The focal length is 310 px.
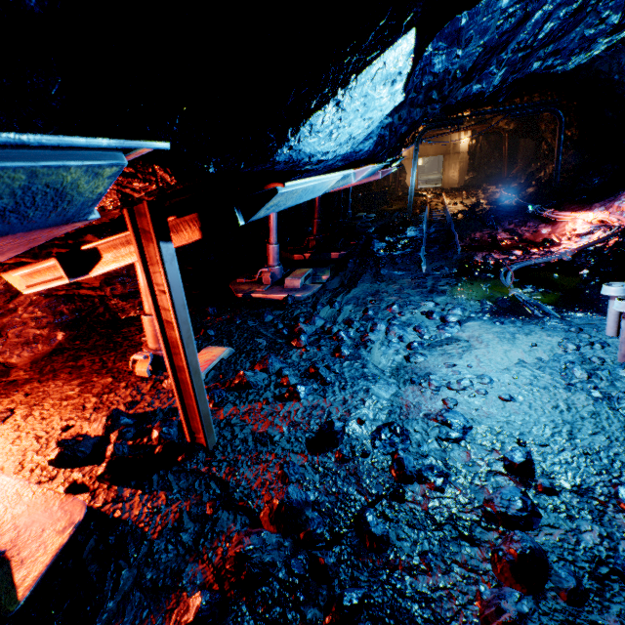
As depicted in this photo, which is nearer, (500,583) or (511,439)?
(500,583)

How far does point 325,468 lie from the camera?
8.16 ft

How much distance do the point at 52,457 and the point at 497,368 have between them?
4.36 metres

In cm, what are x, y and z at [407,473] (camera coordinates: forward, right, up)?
(236, 72, -121)

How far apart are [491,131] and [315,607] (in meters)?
24.5

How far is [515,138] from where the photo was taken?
20344mm

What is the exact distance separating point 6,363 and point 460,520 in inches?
219

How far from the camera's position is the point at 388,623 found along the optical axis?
5.44 ft

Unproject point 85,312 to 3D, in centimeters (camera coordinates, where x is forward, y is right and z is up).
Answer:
(514, -373, -1)

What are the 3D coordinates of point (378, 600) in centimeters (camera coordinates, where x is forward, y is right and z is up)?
(175, 37, -161)

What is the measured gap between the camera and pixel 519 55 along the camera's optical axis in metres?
4.85

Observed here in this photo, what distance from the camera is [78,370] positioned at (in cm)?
406

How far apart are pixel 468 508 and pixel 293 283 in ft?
15.8

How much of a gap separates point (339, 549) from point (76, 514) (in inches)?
70.3

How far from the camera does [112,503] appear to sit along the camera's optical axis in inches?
89.0

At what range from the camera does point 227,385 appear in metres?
3.49

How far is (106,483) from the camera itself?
2.40m

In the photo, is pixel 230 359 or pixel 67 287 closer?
pixel 230 359

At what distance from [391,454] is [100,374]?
358cm

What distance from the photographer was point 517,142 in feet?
67.1

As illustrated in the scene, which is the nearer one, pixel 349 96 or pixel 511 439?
pixel 349 96

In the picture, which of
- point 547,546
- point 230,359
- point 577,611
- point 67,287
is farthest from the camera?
point 67,287

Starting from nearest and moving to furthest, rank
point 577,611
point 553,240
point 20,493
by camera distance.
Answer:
point 577,611 → point 20,493 → point 553,240
